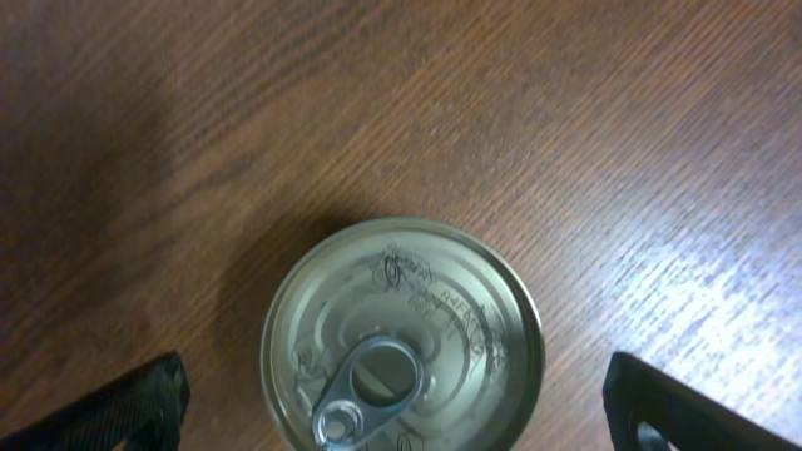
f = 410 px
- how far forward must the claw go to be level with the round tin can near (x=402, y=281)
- approx. 2.2 centimeters
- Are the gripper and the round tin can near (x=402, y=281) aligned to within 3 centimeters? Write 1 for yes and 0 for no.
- 1
